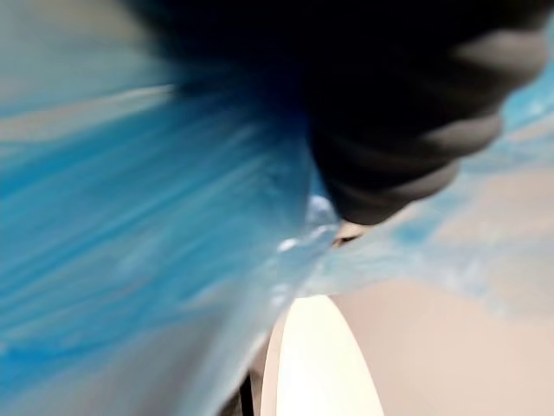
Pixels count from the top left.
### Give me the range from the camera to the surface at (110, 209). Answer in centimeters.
I'd say 13.0 cm.

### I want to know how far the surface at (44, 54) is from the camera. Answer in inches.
3.9 in, roughly.

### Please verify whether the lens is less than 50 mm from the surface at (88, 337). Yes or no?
no

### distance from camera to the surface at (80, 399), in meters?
It's roughly 0.099 m from the lens.

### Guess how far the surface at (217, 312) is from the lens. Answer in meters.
About 0.146 m.

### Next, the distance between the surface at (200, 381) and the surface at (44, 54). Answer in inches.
Roughly 6.7 in.

